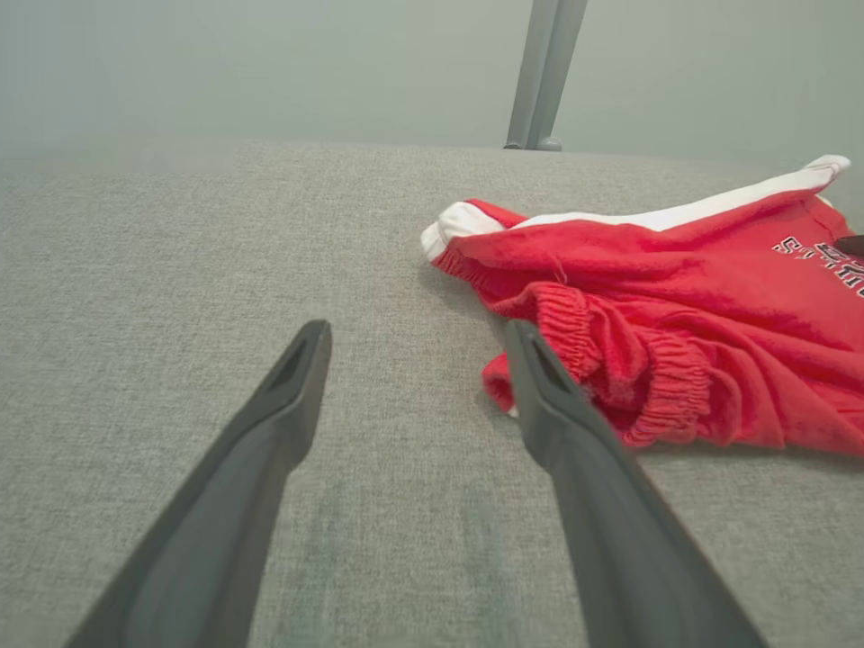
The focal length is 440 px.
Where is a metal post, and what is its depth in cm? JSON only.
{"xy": [544, 73], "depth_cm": 54.8}
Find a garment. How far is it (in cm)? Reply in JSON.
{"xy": [686, 297], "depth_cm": 17.9}
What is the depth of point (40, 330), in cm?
19.2
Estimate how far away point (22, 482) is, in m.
0.147
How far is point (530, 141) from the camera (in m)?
0.621
